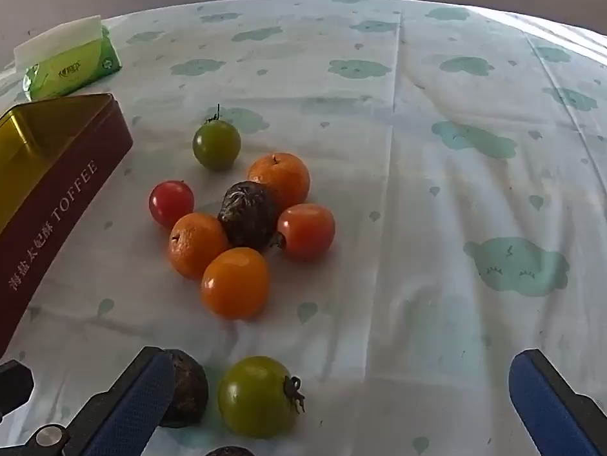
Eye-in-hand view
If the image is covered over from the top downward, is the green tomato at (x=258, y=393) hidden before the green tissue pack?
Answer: No
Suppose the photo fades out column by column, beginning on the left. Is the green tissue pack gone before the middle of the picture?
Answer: Yes
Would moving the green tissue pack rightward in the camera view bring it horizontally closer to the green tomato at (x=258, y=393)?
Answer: Yes
